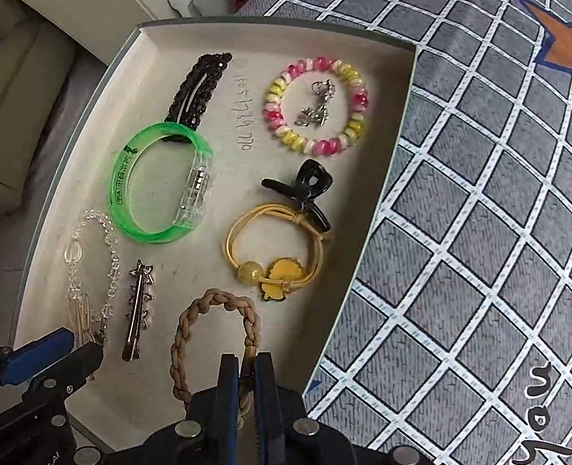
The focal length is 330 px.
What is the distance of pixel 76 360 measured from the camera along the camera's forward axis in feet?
0.47

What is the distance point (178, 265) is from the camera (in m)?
0.19

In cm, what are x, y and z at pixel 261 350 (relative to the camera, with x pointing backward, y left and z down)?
(-17.3, 1.3, 6.5)

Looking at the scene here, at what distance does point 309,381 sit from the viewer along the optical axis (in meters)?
0.13

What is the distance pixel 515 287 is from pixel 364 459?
150 millimetres

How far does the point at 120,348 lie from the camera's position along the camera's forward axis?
191mm

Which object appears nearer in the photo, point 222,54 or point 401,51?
point 401,51

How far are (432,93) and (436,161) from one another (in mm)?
51

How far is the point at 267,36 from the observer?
20.0 centimetres

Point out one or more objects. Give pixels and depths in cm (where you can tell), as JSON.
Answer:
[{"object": "braided tan hair tie", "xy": [214, 340]}, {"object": "checked tablecloth", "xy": [517, 239], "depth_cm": 16.0}]

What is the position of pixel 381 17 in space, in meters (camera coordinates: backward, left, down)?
(-0.212, -0.081, -0.173)

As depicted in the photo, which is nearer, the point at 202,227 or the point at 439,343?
the point at 439,343

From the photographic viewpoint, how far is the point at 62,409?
4.07 inches

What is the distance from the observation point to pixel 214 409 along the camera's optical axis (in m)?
0.08

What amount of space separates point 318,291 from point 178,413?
0.12m

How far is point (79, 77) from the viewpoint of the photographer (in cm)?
107.3

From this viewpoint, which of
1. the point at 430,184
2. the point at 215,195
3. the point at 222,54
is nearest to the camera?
the point at 430,184

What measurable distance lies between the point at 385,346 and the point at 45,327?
259mm
